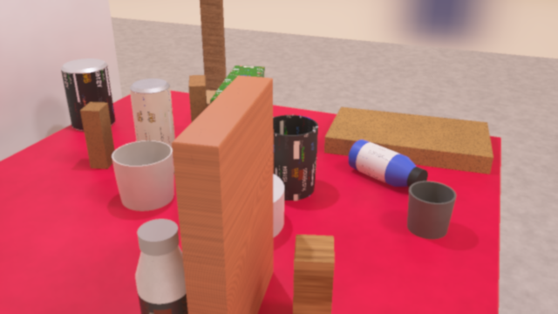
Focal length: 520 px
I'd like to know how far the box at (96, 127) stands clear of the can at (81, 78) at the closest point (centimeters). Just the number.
11
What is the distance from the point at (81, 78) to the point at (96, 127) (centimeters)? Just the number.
15
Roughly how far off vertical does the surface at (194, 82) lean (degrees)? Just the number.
88
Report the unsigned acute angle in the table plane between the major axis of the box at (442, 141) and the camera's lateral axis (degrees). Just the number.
17
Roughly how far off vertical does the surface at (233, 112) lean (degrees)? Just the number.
90
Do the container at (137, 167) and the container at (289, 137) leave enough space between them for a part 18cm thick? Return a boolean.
False
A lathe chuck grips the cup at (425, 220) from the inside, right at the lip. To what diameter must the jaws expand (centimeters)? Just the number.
5
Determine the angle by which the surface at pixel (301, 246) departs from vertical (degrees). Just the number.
90
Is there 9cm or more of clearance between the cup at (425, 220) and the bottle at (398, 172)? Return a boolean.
False
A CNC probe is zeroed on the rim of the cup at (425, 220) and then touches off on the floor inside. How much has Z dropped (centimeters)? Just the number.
4
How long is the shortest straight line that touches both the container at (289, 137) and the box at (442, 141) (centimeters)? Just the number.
9
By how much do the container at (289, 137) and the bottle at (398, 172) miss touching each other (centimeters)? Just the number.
6
